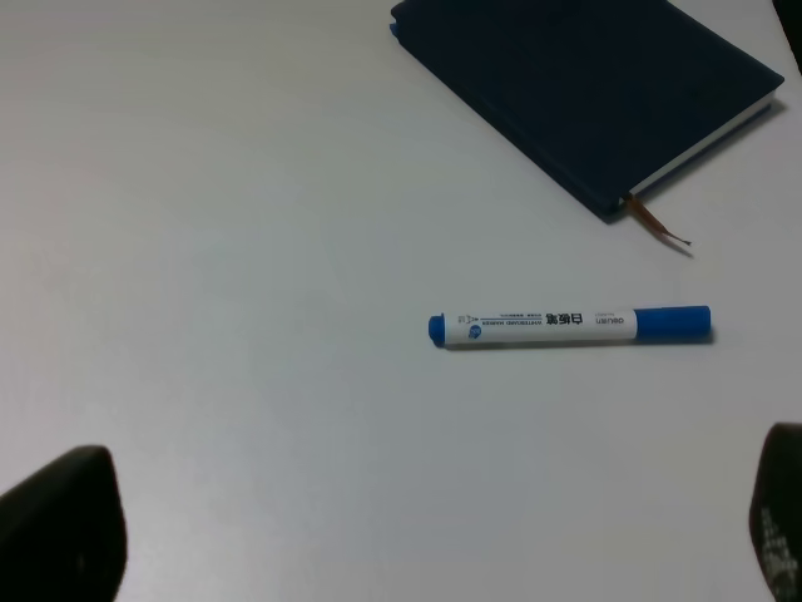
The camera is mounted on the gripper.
the notebook at pixel (x=610, y=93) vertical displacement from end effector boresight, wrist camera: 1.2 cm up
the pen at pixel (x=664, y=322) sideways distance from gripper: 12.8 cm to the right
the notebook at pixel (x=610, y=93) horizontal side vs hand: right
